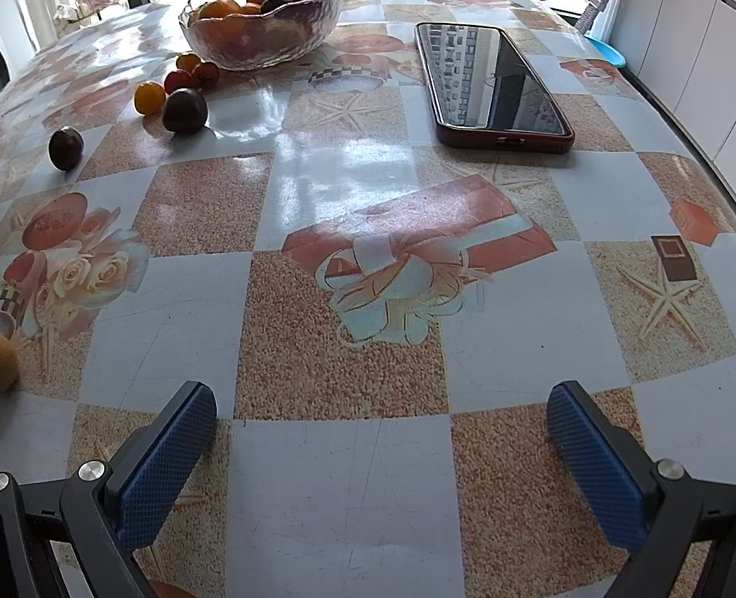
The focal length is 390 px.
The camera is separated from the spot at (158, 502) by 7.3 centimetres.
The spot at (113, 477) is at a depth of 6.4 centimetres.
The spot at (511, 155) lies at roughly 17.5 centimetres from the camera.
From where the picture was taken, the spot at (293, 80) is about 22.1 centimetres away.
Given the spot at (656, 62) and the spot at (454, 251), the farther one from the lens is the spot at (656, 62).
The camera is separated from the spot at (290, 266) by 14.3 centimetres.
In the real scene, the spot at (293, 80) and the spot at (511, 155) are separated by 14.5 centimetres, point to point.
